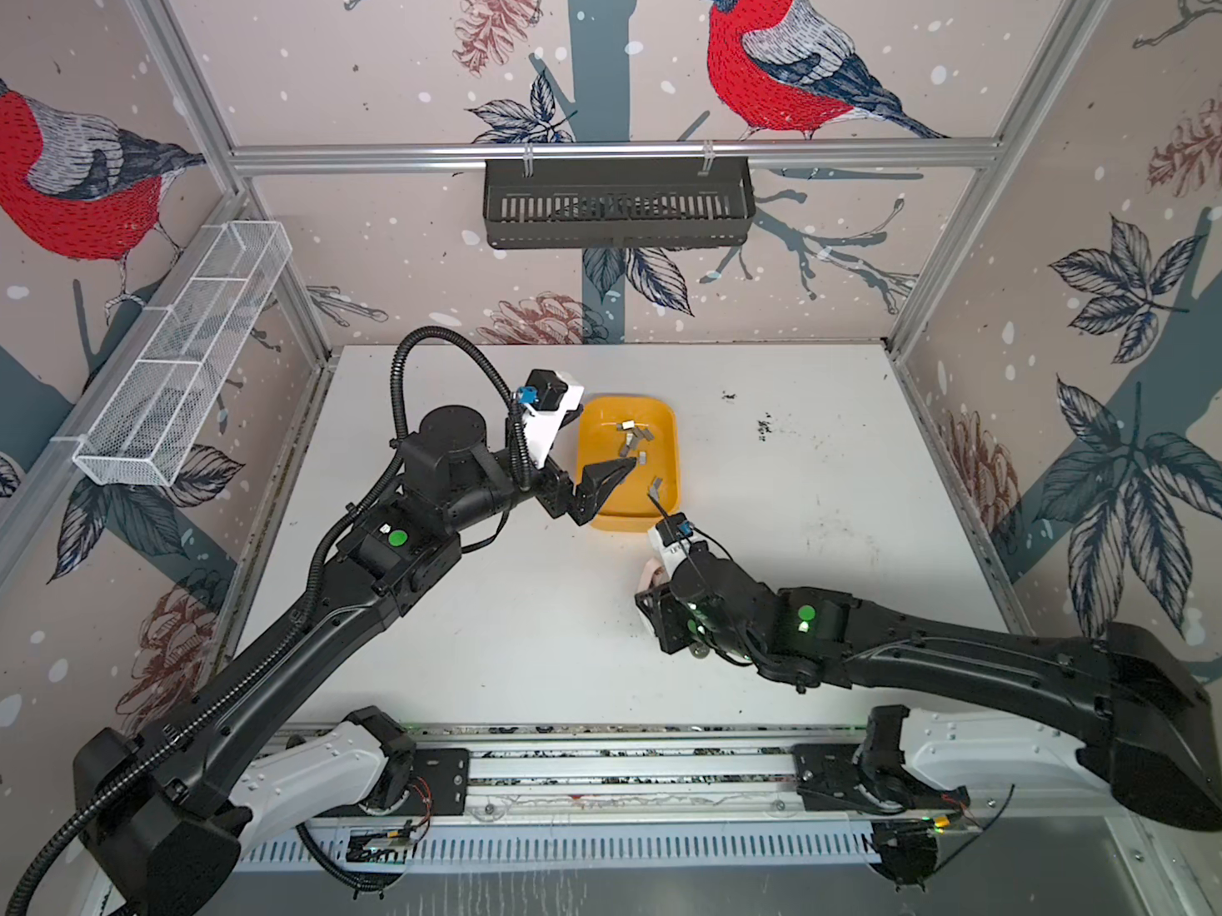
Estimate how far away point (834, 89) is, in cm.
89.6
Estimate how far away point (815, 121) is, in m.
0.935
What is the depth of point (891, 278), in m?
1.156
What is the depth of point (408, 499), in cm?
54.3
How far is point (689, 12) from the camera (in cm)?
82.9
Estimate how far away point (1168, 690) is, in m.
0.438
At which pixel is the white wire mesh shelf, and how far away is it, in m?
(235, 262), 0.929 m
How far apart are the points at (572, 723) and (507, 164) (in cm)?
81.0
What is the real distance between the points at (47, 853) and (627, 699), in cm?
61.2
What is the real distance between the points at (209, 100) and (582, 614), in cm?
92.1
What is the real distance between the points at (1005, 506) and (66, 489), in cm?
125.5
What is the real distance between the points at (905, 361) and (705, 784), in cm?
91.7
